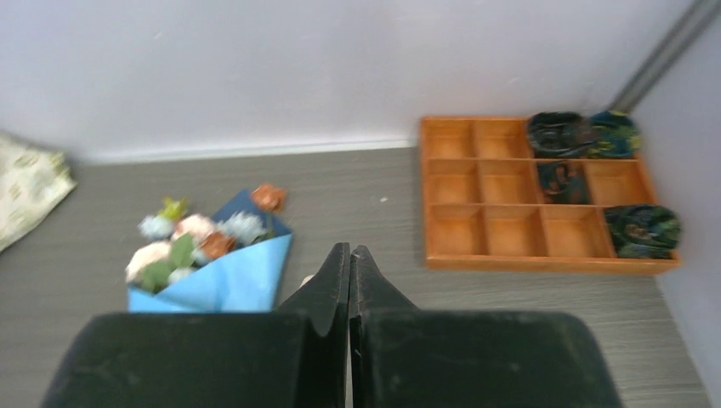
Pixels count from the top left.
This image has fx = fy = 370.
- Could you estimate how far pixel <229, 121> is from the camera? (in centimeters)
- Somewhere near 62.7cm.
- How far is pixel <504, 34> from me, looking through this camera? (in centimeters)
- Its depth is about 50.3cm.
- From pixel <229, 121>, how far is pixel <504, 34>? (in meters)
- That's roughly 0.447m.
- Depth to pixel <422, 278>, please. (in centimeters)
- Around 54.9cm.
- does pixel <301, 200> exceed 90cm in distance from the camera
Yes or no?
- No.
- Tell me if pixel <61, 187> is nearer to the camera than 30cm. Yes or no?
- No.
